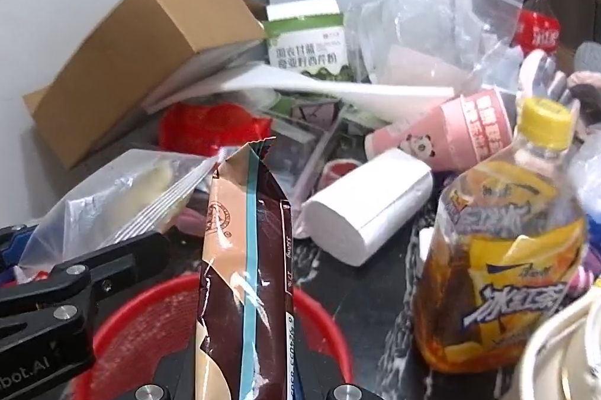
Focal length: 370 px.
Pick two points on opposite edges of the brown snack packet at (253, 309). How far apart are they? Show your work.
Real size ≈ 2.5 cm
Edges: (198, 307), (292, 311)
Apparent size = √((292 - 198)² + (311 - 307)²) = 94 px
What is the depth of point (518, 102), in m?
0.342
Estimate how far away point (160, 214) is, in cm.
16.0
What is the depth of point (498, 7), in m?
0.296
